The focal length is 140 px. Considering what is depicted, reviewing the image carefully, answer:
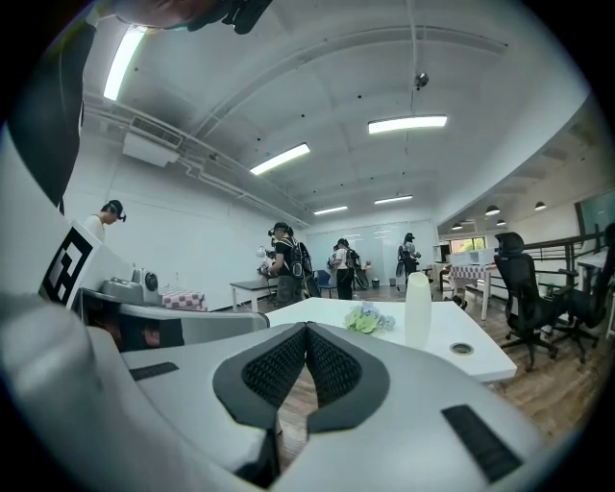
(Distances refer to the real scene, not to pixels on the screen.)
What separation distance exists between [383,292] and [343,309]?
163.57 inches

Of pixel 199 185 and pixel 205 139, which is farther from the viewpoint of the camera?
pixel 199 185

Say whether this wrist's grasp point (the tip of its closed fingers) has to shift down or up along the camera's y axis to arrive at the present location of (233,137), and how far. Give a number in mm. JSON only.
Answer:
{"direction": "up", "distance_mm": 2480}

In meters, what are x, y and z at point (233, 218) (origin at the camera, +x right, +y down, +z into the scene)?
(-1.969, -0.880, 3.649)

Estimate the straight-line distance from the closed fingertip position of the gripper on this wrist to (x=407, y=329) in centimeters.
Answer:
39.5

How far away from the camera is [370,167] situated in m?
3.903

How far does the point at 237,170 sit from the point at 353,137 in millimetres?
2982

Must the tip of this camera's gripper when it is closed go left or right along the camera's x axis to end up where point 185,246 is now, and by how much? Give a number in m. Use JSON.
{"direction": "left", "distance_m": 2.533}

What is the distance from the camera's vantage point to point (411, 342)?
0.312 metres

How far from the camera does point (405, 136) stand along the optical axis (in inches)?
98.65

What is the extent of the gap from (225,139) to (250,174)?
52.25 inches

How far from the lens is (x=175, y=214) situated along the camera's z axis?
2.341 metres

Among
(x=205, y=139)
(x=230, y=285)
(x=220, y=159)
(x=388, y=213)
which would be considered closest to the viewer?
(x=205, y=139)

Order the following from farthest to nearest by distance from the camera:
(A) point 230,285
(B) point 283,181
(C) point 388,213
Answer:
(C) point 388,213 > (B) point 283,181 > (A) point 230,285

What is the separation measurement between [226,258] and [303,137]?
3400mm

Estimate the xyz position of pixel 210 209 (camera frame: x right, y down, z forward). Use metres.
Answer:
(-2.313, -1.018, 3.070)

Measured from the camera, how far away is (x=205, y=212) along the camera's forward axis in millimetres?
2940

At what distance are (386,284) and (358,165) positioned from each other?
14.230ft

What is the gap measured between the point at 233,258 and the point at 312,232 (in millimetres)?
3919

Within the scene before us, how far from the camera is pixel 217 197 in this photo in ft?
10.547

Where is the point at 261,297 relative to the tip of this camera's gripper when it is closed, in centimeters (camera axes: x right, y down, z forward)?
(-133.9, 134.1, 404.8)

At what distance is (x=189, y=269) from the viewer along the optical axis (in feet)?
8.458

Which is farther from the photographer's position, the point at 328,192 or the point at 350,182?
the point at 328,192

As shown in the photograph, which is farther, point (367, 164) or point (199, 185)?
point (367, 164)

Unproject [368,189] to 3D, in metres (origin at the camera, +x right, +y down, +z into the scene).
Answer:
(2.397, -2.379, 5.139)

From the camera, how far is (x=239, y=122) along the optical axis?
2.102 metres

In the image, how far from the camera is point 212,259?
3072 mm
